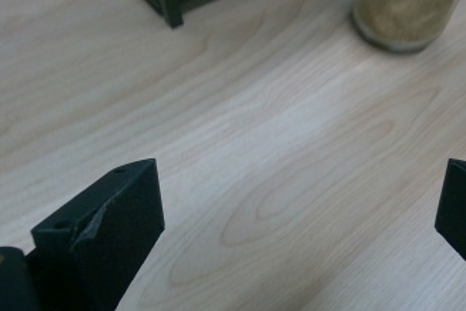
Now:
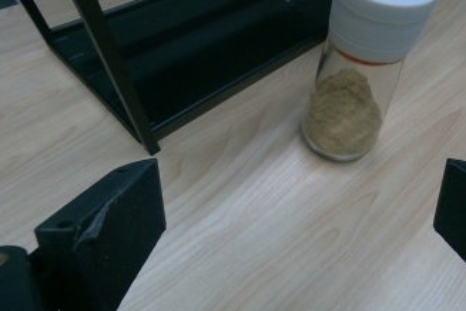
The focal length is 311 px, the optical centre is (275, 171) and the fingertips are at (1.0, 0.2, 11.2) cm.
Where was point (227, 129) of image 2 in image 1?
[263, 9]
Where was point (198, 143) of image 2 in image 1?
[229, 20]
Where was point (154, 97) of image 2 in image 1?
out of view
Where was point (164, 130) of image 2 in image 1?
[190, 2]
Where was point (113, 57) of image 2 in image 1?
out of view
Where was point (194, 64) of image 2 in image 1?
out of view
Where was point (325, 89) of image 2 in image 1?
out of view
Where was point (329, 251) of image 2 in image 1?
[381, 143]
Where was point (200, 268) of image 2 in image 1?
[226, 147]
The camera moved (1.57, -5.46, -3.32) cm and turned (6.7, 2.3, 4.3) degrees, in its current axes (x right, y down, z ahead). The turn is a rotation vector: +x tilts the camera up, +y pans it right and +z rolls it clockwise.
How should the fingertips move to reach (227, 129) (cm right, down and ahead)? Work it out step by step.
Match in image 1: (263, 9)
Lens distortion: small
With the camera's turn undone = (263, 9) rotated by (-6.7, -2.3, -4.3) degrees = (241, 54)
Parallax in y = 54 − 129 = -75 px
Pixels from centre = 54 − 171 = -117 px
Depth = (focal length × move down − pixels from centre × move ahead) / parallax = (311 × (-5.46) − (-117) × (-3.32)) / (-75) = (-1698.06 − 388.44) / (-75) = -2086.5 / (-75) = 27.8 cm
Right of the camera = (x − centre x) × depth / focal length = (227 − 275) × 27.8 / 311 = -4.3 cm
Down from the camera = (y − centre y) × depth / focal length = (129 − 171) × 27.8 / 311 = -3.8 cm
Offset = (right, down, depth) − fingertips = (-4.3, -3.8, 27.8) − (1.0, 0.2, 11.2) = (-5.3, -4.0, 16.6) cm
Between the fingers? no
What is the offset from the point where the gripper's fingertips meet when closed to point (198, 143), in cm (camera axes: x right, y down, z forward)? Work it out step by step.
Match in image 1: (229, 20)
Lens distortion: small
With the camera's turn undone = (229, 20) rotated by (-6.7, -2.3, -4.3) degrees = (209, 66)
Parallax in y = 66 − 143 = -77 px
Pixels from centre = 66 − 171 = -105 px
Depth = (focal length × move down − pixels from centre × move ahead) / parallax = (311 × (-5.46) − (-105) × (-3.32)) / (-77) = (-1698.06 − 348.6) / (-77) = -2046.66 / (-77) = 26.6 cm
Right of the camera = (x − centre x) × depth / focal length = (198 − 275) × 26.6 / 311 = -6.6 cm
Down from the camera = (y − centre y) × depth / focal length = (143 − 171) × 26.6 / 311 = -2.4 cm
Offset = (right, down, depth) − fingertips = (-6.6, -2.4, 26.6) − (1.0, 0.2, 11.2) = (-7.6, -2.6, 15.4) cm
Between the fingers? no
